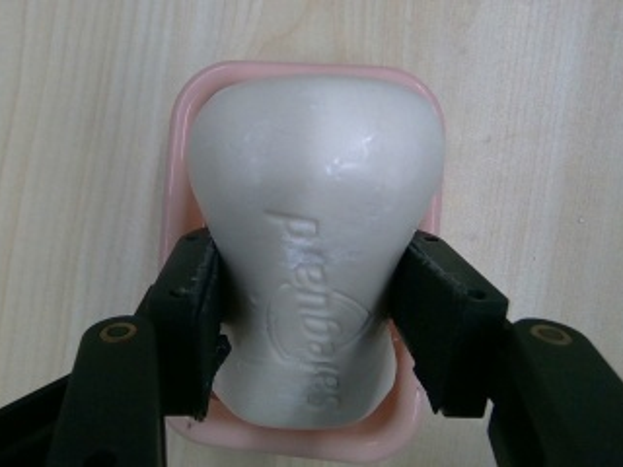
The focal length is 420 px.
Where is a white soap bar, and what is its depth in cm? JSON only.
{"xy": [314, 150], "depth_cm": 7.3}
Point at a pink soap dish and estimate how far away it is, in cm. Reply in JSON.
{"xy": [366, 442], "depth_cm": 12.8}
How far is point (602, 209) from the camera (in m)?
0.153
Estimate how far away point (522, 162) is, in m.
0.156
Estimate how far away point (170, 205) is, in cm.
13.5
